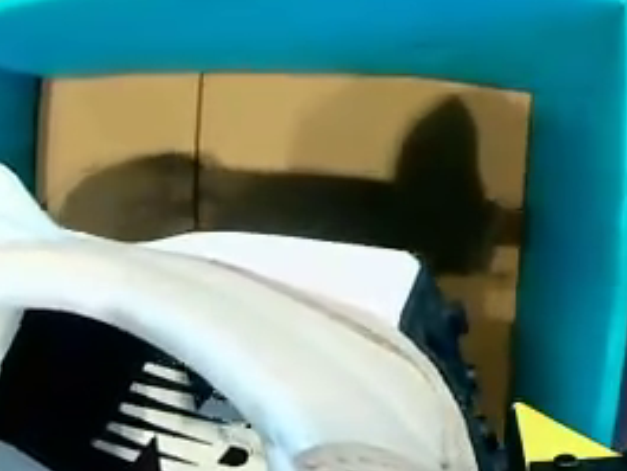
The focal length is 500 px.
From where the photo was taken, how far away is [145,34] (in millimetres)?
237

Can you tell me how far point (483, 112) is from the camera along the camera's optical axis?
28.5 centimetres

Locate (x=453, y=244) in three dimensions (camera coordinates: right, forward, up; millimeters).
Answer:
(86, 300, -6)

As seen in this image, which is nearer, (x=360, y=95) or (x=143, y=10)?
(x=143, y=10)

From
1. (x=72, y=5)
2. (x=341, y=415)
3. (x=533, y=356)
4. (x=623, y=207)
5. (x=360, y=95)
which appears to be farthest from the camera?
(x=360, y=95)

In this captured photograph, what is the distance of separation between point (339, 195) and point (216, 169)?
8.2 cm

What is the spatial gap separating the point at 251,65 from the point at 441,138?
4.90 inches

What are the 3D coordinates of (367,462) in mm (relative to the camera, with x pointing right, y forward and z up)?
(6, 64, -31)

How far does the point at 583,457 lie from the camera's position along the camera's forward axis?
0.259 feet

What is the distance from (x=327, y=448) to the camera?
0.064 m

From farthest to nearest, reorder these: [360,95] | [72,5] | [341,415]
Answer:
[360,95] → [72,5] → [341,415]

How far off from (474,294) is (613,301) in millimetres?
143

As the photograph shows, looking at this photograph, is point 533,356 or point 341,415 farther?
point 533,356

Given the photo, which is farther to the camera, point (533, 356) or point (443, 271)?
point (443, 271)

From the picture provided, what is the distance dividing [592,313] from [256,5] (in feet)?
0.635

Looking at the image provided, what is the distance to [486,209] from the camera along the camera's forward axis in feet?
0.963

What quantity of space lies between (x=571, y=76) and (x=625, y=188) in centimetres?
8.0

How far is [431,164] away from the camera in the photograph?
29.5cm

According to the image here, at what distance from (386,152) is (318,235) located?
0.066 metres

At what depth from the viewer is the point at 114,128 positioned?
12.74 inches

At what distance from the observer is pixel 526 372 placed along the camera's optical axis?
27.5 centimetres

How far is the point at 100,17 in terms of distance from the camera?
0.208m

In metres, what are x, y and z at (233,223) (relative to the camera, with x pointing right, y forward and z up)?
(-0.052, 0.319, 0.007)
